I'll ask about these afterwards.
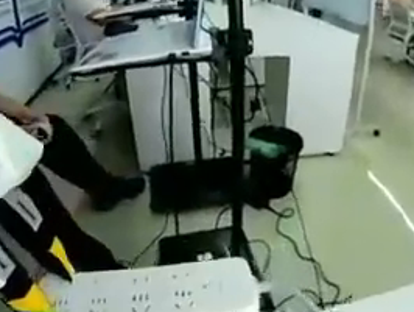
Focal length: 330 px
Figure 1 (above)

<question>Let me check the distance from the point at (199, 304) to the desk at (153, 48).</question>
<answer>About 19.1 inches.</answer>
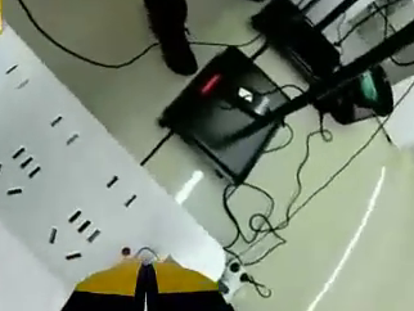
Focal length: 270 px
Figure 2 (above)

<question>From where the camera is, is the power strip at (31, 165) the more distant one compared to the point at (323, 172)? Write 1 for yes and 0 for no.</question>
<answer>0</answer>
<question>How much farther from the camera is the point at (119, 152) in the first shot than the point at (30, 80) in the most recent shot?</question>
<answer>75.8 inches.</answer>
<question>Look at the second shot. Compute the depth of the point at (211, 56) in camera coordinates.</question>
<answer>About 42.1 inches.</answer>
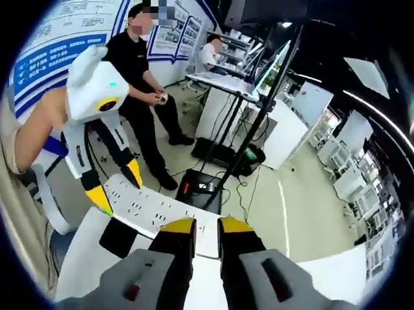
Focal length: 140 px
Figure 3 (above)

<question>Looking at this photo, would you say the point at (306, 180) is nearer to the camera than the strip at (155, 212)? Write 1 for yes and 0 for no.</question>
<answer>0</answer>
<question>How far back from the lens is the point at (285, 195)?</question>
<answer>About 56.0 inches.</answer>
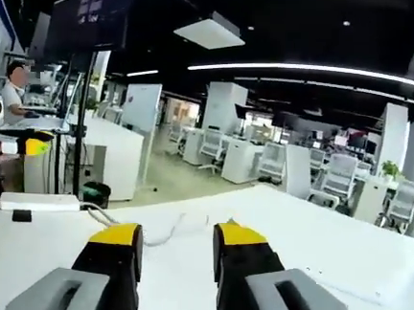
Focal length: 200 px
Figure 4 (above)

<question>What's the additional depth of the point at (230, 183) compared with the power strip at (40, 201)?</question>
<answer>About 132.2 inches.</answer>
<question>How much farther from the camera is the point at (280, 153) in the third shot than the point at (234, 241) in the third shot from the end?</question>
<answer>22.8 inches.</answer>
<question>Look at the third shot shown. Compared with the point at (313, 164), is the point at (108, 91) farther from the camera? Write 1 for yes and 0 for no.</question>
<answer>0</answer>
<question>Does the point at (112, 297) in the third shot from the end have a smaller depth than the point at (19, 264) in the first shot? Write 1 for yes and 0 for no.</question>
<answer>1</answer>
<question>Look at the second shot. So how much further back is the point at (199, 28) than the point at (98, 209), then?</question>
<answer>About 37.7 inches.</answer>
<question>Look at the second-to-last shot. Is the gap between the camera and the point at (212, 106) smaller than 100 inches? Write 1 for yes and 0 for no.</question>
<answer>1</answer>
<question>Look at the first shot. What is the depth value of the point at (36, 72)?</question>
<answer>About 120.2 inches.</answer>
